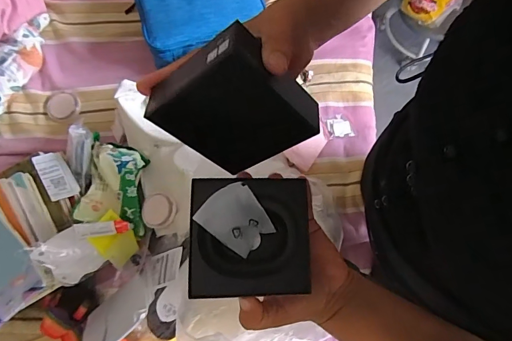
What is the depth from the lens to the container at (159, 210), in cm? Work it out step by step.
Edges: (156, 193), (156, 232)
True size across the view ≈ 7.8 cm
Size in the image = 232 - 193 = 39 px
Focal length ≈ 360 px
Distance = focal length * true size / size in the image = 360 * 7.8 / 39 = 72.0 cm
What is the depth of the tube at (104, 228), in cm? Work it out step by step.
Edges: (76, 231), (129, 225)
True size across the view ≈ 10.4 cm
Size in the image = sqrt((129 - 76)^2 + (231 - 225)^2) = 53 px
Distance = focal length * true size / size in the image = 360 * 10.4 / 53 = 70.6 cm
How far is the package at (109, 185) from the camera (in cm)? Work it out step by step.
Edges: (136, 150), (136, 238)
True size across the view ≈ 18.0 cm
Size in the image = 238 - 150 = 88 px
Distance = focal length * true size / size in the image = 360 * 18.0 / 88 = 73.6 cm
